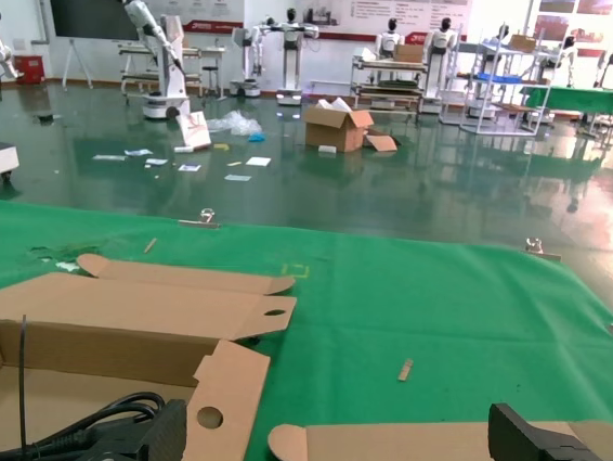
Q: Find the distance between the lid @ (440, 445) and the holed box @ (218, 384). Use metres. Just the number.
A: 0.19
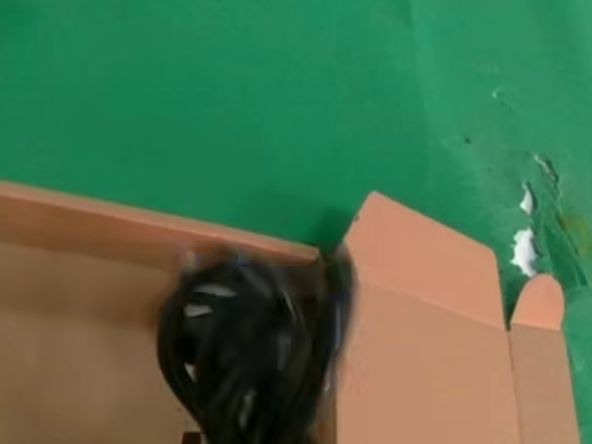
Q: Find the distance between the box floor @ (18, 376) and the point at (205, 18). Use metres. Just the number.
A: 0.23
